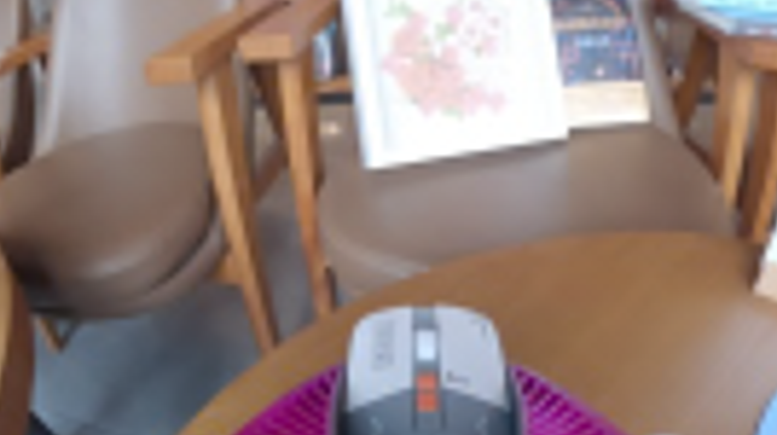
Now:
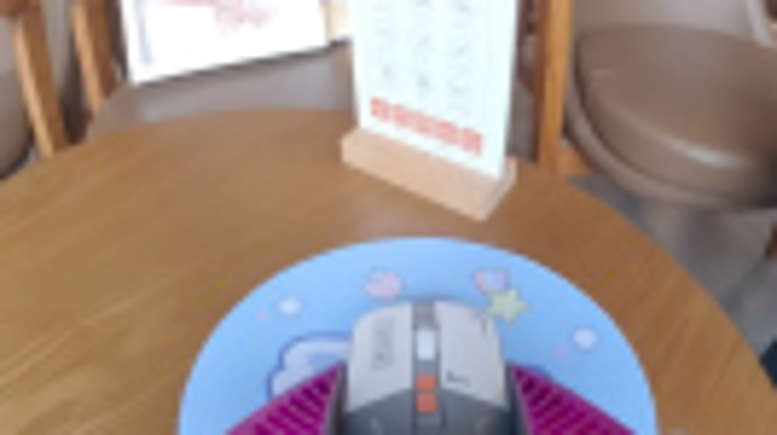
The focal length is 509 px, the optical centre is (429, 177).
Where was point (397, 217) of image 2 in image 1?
out of view
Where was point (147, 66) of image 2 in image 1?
[383, 149]
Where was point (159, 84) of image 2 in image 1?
[396, 170]
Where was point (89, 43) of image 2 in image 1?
[303, 114]
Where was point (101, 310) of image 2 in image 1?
out of view
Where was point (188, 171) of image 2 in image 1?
[615, 304]
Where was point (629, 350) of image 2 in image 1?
out of view
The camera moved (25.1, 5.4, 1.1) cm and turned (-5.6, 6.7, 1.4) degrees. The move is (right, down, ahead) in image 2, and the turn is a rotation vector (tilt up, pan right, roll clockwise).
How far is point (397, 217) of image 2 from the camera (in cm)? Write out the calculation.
Match in image 1: out of view, so can't triangulate
Depth ≈ 28.6 cm
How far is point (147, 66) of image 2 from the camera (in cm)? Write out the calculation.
Match in image 1: (383, 149)
Lens distortion: too large to triangulate
Depth ≈ 60.5 cm
